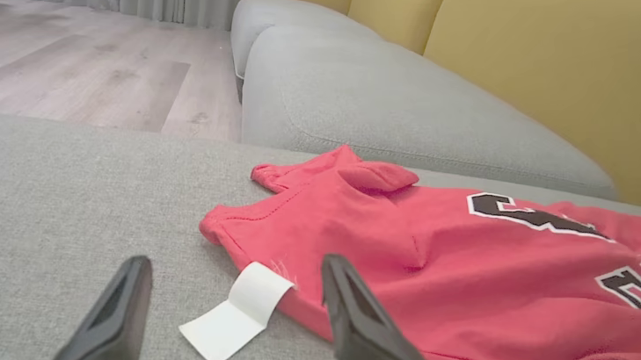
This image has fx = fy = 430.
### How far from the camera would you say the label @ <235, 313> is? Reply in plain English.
Looking through the camera, the label @ <235, 313> is about 19.9 cm away.

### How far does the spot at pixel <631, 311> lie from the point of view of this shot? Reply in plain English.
The estimated depth of the spot at pixel <631, 311> from the camera is 23.0 cm.

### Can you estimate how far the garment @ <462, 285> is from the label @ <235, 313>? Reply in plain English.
distance from the label @ <235, 313> to the garment @ <462, 285> is roughly 11.4 cm

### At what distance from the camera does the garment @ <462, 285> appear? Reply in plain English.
In camera coordinates, the garment @ <462, 285> has a depth of 22.6 cm.

